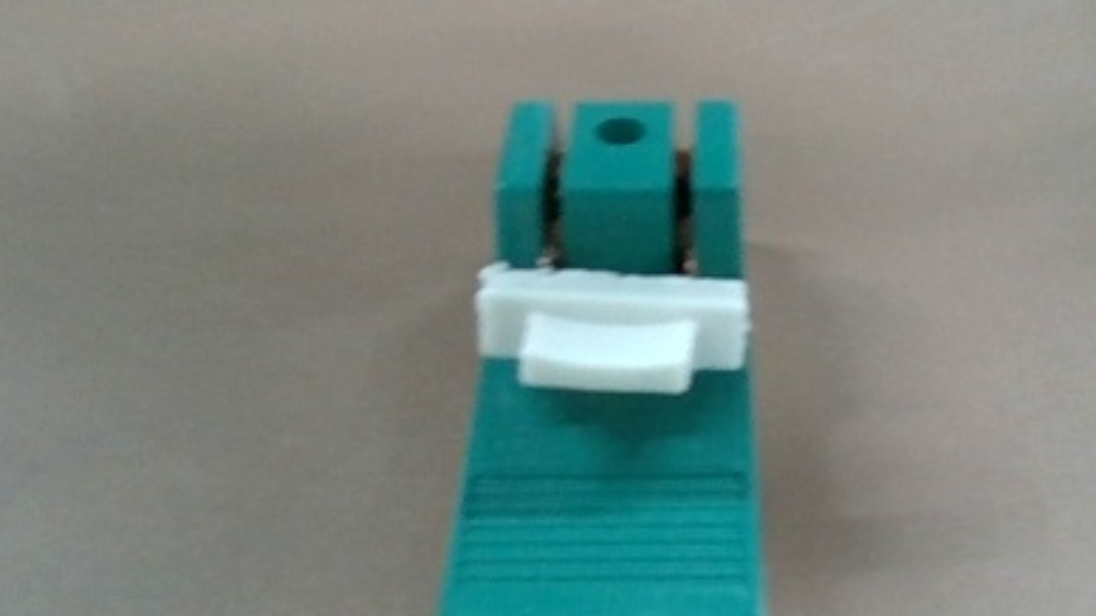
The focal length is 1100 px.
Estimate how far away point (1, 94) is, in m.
0.291
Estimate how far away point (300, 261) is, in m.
0.242
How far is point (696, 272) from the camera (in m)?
0.185
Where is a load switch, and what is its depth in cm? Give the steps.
Position in the image: (614, 478)
Edge pixels: (469, 425), (752, 421)
Apparent size = sqrt((752 - 469)^2 + (425 - 421)^2) = 283 px
True size ≈ 4.3 cm
Distance from the camera = focal length * true size / apparent size = 1100 * 4.3 / 283 = 16.7 cm
